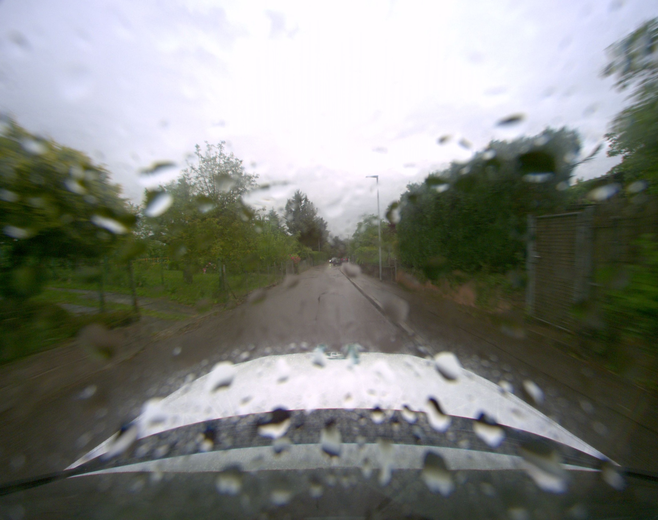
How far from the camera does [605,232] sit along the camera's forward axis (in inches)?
120

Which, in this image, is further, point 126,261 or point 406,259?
point 406,259

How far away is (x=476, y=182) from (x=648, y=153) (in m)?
2.26

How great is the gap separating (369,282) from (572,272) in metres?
10.6

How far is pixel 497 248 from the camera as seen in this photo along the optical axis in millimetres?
4609

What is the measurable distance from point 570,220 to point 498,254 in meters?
1.21

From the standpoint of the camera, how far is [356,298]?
9516 millimetres

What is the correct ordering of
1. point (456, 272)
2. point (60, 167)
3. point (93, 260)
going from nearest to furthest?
1. point (60, 167)
2. point (93, 260)
3. point (456, 272)

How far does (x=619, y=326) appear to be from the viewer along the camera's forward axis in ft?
8.81

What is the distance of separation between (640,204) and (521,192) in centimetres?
161

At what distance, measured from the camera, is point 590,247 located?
128 inches

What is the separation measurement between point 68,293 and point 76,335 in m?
4.95

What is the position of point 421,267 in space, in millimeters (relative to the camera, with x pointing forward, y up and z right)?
(8353, -304, 2986)

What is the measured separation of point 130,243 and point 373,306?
611 cm

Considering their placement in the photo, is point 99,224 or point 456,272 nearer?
point 99,224

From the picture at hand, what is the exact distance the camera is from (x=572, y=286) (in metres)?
3.49

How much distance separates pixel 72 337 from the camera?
3.43 metres

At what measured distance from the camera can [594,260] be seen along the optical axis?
320 centimetres

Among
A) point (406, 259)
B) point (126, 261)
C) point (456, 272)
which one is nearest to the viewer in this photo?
point (126, 261)

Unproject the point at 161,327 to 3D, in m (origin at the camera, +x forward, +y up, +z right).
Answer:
(5.37, -1.48, -3.75)

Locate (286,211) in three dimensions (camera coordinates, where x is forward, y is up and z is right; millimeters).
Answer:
(60263, 11481, -11558)

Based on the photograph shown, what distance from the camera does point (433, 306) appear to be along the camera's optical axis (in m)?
6.59

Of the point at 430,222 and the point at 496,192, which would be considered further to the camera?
the point at 430,222
